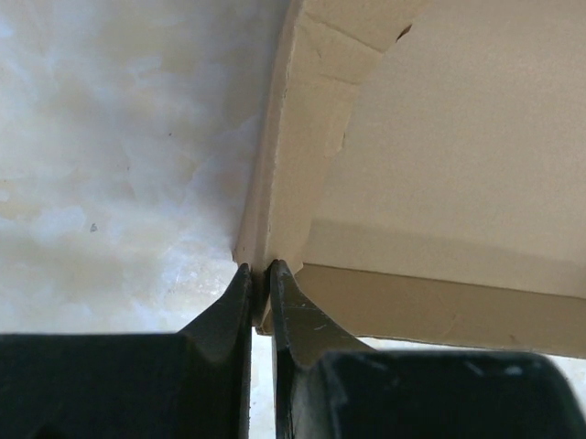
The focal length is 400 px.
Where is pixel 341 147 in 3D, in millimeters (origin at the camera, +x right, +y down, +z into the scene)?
(23, -35, 193)

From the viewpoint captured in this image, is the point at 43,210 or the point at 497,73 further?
the point at 497,73

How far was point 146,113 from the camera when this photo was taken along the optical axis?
0.555 ft

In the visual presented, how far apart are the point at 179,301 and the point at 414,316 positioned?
121 mm

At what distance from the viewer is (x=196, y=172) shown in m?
0.18

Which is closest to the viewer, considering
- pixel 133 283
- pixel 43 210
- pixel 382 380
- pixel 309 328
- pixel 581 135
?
pixel 382 380

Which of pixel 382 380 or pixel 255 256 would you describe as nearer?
pixel 382 380

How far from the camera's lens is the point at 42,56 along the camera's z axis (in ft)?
0.50

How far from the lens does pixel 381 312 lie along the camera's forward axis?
0.20 m

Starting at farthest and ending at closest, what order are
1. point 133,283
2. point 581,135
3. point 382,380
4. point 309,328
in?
point 581,135 > point 133,283 > point 309,328 > point 382,380

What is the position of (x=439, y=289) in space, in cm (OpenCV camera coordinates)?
(8.3, 4.0, 23.3)

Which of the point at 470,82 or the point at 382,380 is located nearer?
the point at 382,380

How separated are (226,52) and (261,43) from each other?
0.02m

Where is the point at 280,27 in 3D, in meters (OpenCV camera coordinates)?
(-0.006, -0.084, 0.172)

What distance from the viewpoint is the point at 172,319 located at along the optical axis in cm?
20.2

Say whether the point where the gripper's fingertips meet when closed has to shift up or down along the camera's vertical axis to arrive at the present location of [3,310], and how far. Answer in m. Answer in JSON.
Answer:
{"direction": "down", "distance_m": 0.024}

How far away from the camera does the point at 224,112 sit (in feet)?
0.58

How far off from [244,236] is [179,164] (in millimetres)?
46

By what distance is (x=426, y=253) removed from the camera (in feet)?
0.75

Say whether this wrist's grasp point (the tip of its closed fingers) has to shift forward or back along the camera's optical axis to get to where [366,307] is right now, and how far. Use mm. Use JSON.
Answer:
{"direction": "forward", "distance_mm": 53}

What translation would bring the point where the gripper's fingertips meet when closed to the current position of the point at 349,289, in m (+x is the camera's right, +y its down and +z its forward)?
(0.040, 0.017, 0.060)

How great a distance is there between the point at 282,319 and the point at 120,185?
0.395ft

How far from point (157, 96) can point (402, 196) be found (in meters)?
0.13

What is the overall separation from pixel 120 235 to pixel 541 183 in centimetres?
22.6

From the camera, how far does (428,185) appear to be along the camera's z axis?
21.3cm

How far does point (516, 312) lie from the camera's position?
9.32 inches

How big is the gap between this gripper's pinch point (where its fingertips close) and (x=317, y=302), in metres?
0.05
